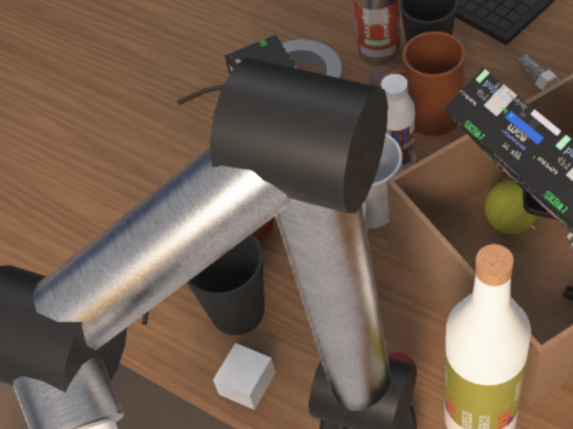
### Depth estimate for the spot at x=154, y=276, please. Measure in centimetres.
61.6 centimetres.

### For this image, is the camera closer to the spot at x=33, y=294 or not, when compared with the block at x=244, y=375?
Yep.

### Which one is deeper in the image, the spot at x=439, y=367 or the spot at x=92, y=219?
The spot at x=92, y=219.

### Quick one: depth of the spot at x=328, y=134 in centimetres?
55.4 centimetres.

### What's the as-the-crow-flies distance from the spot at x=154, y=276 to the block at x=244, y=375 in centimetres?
47.3 centimetres.

